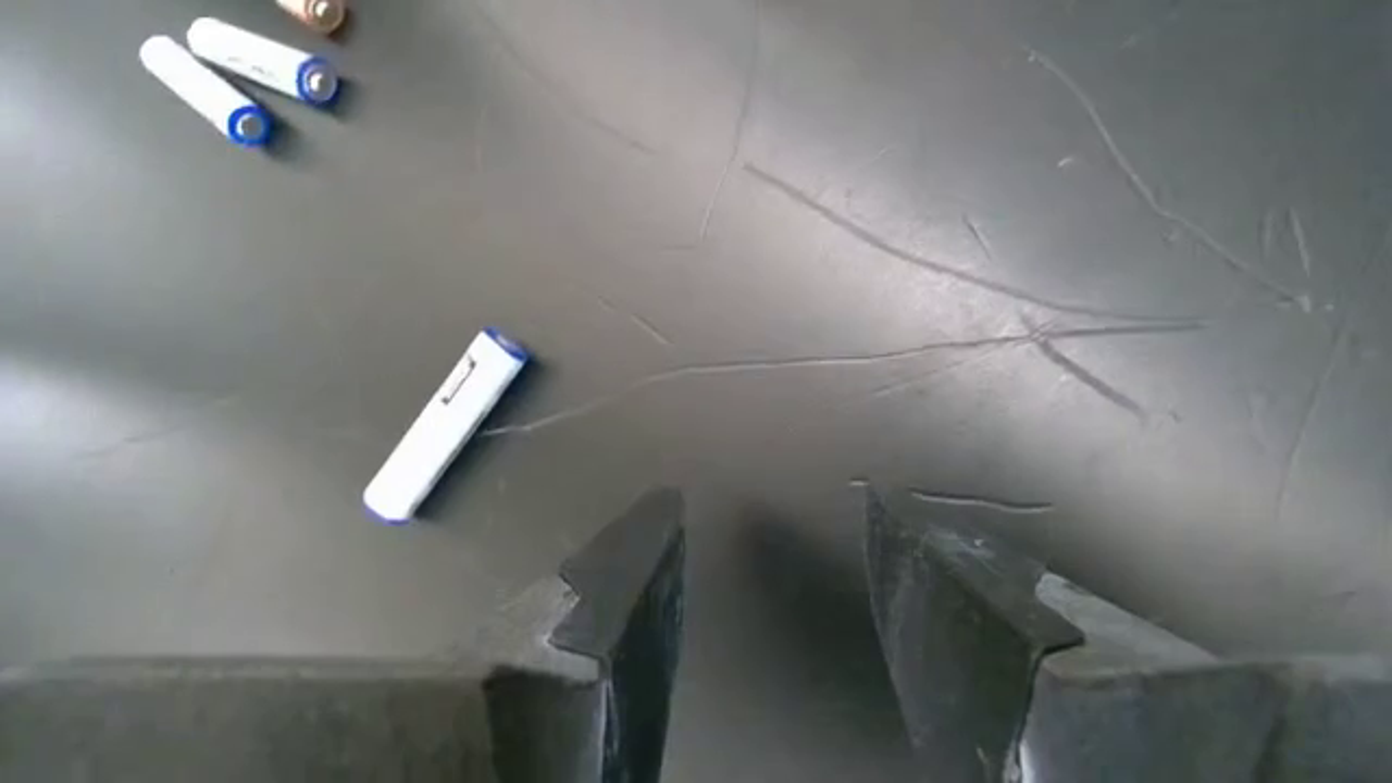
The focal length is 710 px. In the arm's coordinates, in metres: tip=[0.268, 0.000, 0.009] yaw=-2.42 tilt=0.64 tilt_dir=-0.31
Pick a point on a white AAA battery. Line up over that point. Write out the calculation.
White AAA battery: at (257, 57)
Where the gripper would land: (793, 517)
Error right in the picture ≈ -0.125 m
Error up in the picture ≈ 0.108 m
Picture right, in the arm's axes = (cos(yaw), sin(yaw)) = (cos(-2.42), sin(-2.42)) = (-0.751, -0.661)
Picture up, in the arm's axes = (-sin(yaw), cos(yaw)) = (0.661, -0.751)
Move = error right × picture right + error up × picture up = -0.125 × (-0.751, -0.661) + 0.108 × (0.661, -0.751) = (0.165, 0.002) m
Target = tip + move = (0.268, 0.000) + (0.165, 0.002) = (0.433, 0.002) m
Length of the move = √(0.165² + 0.002²) = 0.165 m
Lined up before the move (within 0.02 m)? 0.165 ≥ 0.02, so no
